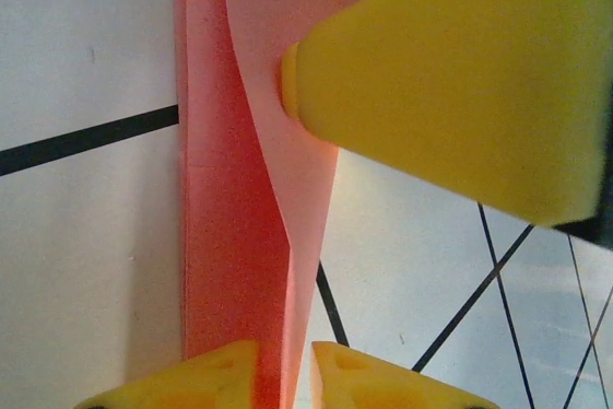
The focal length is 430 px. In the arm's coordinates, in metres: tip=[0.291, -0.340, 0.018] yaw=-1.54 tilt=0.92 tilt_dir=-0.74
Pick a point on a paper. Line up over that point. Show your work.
Paper: pixel (256, 173)
Going straight down, the gripper lands at: (274, 359)
Gap right in the image ≈ -0.005 m
Gap up in the image ≈ 0.041 m
Image right, in the arm's axes = (cos(yaw), sin(yaw)) = (cos(-1.54), sin(-1.54)) = (0.031, -1.000)
Image up, in the arm's axes = (-sin(yaw), cos(yaw)) = (1.000, 0.031)
Move = gap right · image right + gap up · image up = -0.005 · (0.031, -1.000) + 0.041 · (1.000, 0.031) = (0.041, 0.006) m
Target = tip + move = (0.291, -0.340) + (0.041, 0.006) = (0.332, -0.334) m
Length of the move = √(0.041² + 0.006²) = 0.041 m
Lined up already (within 0.02 m)? 0.041 ≥ 0.02, so no
